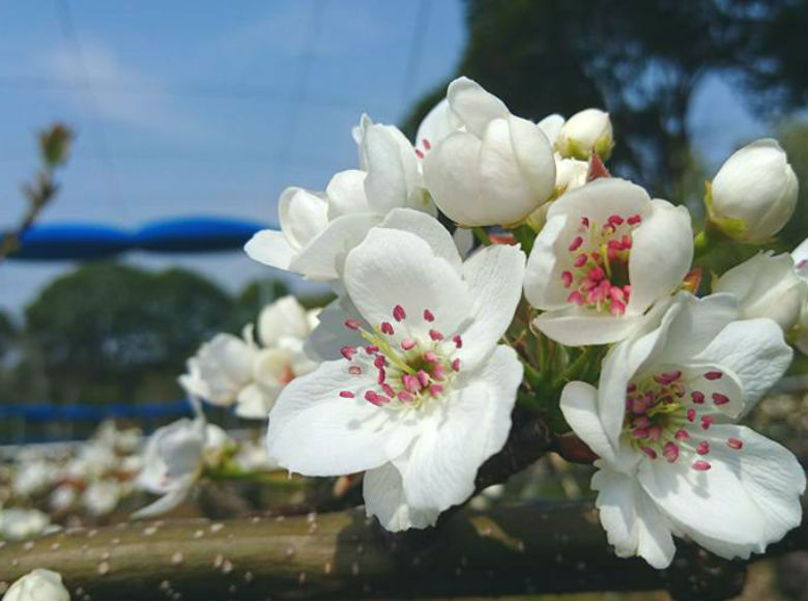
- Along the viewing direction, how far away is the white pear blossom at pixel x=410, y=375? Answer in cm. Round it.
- 17 centimetres from the camera.
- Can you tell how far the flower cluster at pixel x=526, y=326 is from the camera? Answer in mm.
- Estimated at 178 millimetres.
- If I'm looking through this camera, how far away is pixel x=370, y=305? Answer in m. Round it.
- 0.17 metres.
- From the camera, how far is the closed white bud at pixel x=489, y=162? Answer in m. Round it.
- The depth is 0.16 metres.
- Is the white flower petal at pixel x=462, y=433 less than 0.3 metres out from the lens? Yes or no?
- Yes
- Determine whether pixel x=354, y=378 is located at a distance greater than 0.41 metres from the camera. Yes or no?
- No
